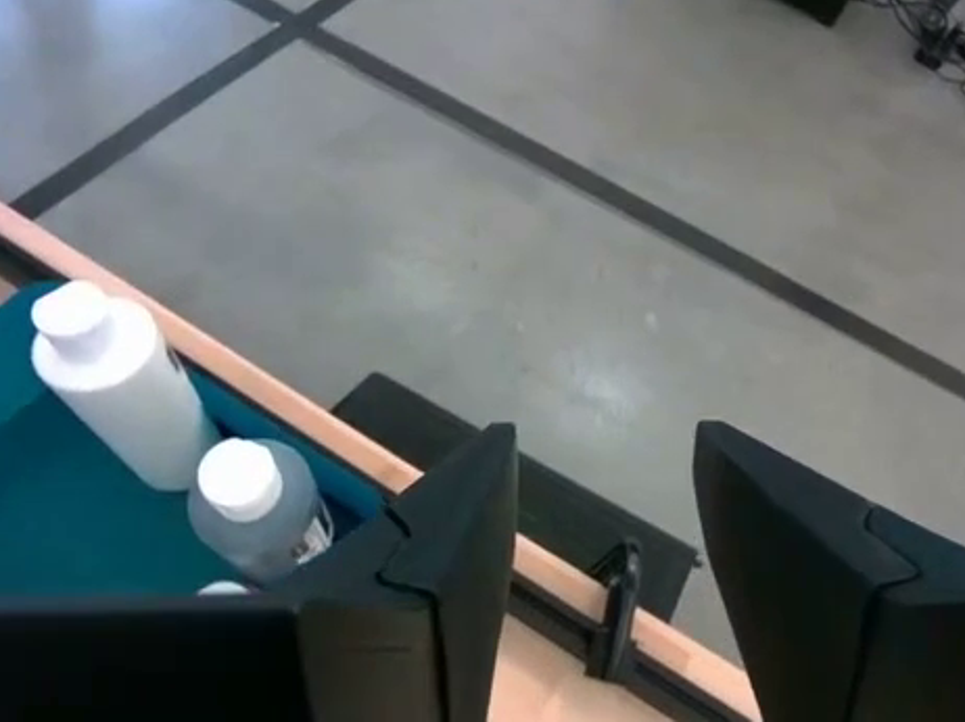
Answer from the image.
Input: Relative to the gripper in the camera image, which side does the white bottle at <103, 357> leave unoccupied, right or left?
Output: right
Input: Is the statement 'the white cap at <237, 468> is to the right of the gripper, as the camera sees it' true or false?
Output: false
